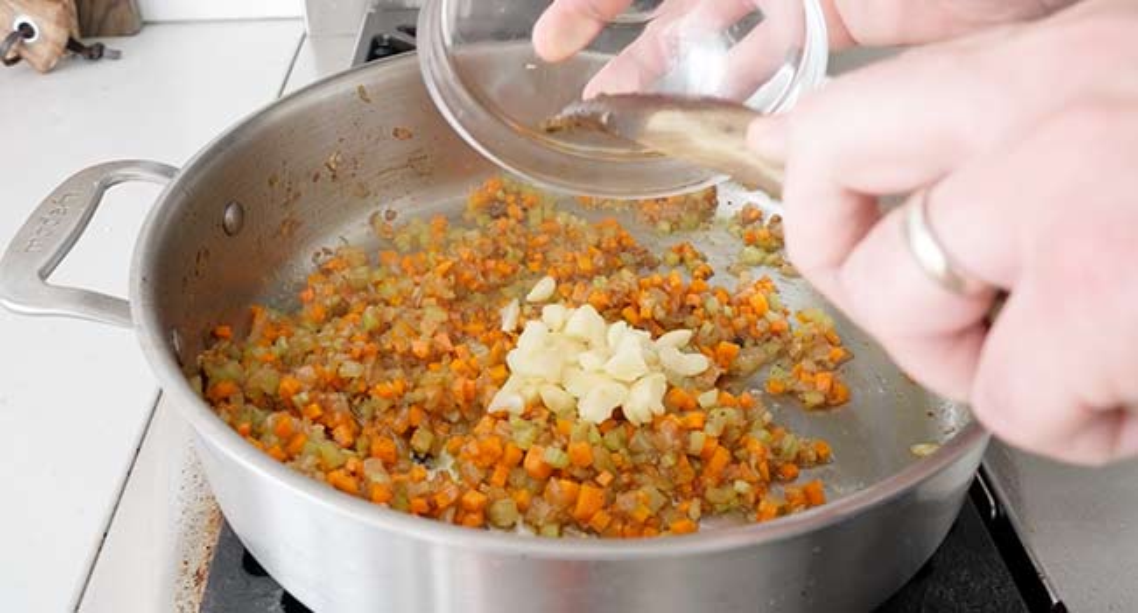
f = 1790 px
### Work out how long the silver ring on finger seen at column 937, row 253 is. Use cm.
It's 2.3 cm long.

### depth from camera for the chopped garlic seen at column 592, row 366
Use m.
Roughly 0.591 m.

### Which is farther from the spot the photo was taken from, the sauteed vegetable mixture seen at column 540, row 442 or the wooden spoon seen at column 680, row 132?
The sauteed vegetable mixture, it's more distant.

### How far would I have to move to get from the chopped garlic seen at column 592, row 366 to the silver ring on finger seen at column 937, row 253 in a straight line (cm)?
roughly 23.3 cm

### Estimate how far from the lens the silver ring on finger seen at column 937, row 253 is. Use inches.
I'd say 14.6 in.

